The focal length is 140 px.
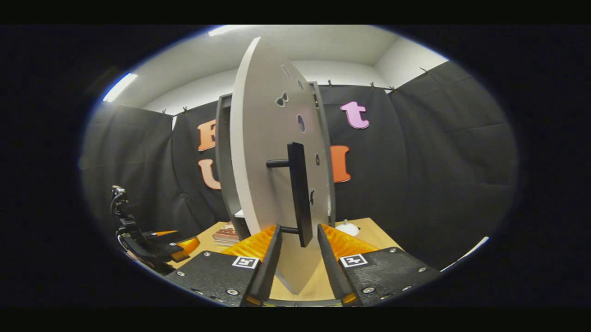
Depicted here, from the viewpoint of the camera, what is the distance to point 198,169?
790 millimetres

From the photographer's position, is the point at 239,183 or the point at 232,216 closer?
the point at 239,183

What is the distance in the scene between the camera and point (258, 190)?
13.4cm

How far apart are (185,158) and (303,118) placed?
3.048ft

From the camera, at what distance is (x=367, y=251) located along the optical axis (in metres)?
0.077

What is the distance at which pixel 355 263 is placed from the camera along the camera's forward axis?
6.0 cm

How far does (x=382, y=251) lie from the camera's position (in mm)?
65

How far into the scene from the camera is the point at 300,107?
0.878ft

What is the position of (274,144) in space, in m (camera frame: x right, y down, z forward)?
(-0.025, -0.046, 0.166)

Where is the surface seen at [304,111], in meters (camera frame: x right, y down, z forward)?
(0.021, -0.173, 0.292)

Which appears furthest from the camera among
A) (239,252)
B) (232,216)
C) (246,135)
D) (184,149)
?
(184,149)

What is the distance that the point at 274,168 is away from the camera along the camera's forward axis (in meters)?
0.163

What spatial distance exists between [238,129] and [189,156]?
952mm

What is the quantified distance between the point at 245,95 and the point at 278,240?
0.169 meters

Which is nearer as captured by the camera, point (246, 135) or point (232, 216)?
point (246, 135)

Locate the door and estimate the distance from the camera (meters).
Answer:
(263, 138), 0.145 meters

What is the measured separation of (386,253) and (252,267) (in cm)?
8.4

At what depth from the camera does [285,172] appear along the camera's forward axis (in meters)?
0.187
